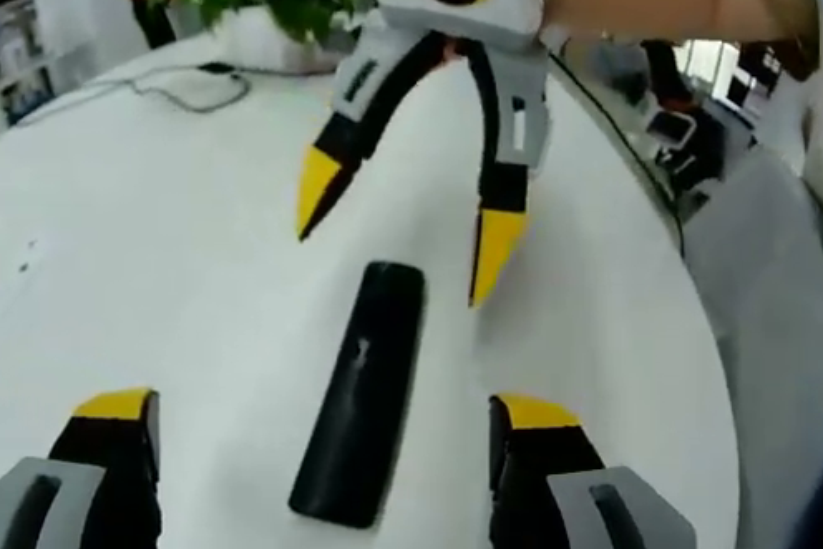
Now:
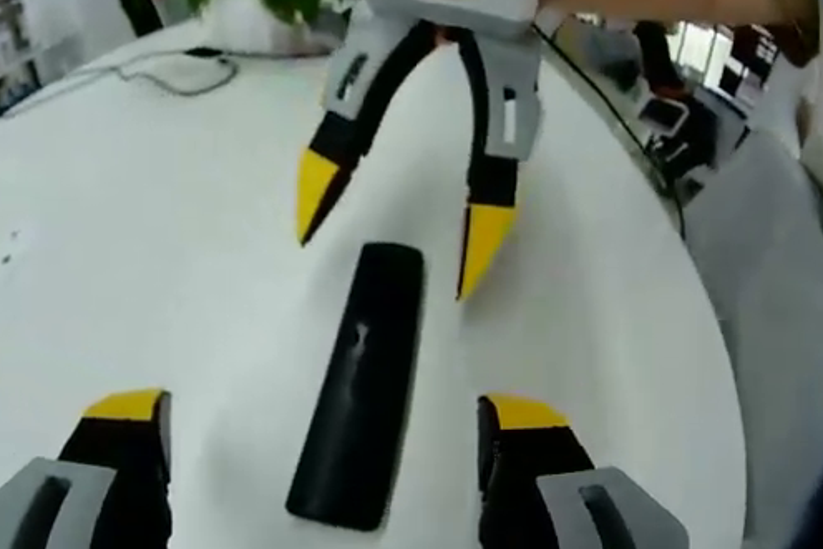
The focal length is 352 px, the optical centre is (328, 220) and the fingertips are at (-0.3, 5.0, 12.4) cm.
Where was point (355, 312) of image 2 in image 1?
[358, 327]
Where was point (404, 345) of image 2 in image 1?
[403, 359]
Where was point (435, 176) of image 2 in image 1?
[440, 196]
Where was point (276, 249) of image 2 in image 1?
[282, 262]
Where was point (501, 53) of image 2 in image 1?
[509, 65]
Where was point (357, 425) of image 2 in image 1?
[357, 431]
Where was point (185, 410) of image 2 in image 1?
[187, 418]
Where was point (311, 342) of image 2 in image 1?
[314, 355]
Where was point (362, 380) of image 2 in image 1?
[362, 390]
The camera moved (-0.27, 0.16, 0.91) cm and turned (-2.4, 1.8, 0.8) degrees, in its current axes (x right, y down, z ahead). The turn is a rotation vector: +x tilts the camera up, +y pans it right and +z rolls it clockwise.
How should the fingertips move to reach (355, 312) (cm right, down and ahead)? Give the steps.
In image 1: (358, 327)
Lens distortion: small
With the camera's turn undone = (358, 327) rotated by (2.4, -1.8, -0.8) degrees = (348, 311)
Disparity in x = 348 - 355 = -7 px, too small to triangulate
Estimated depth ≈ 17.4 cm
Right of the camera ≈ 1.4 cm
Down from the camera ≈ 4.7 cm
Offset = (right, down, depth) - fingertips = (1.4, 4.7, 17.4) - (-0.3, 5.0, 12.4) = (1.7, -0.3, 5.0) cm
Between the fingers? no
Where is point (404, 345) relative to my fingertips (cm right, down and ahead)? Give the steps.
In image 1: (403, 359)
Lens distortion: too large to triangulate
Estimated depth ≈ 15.9 cm
Right of the camera ≈ 3.7 cm
Down from the camera ≈ 6.1 cm
Offset = (right, down, depth) - fingertips = (3.7, 6.1, 15.9) - (-0.3, 5.0, 12.4) = (4.0, 1.1, 3.5) cm
Between the fingers? no
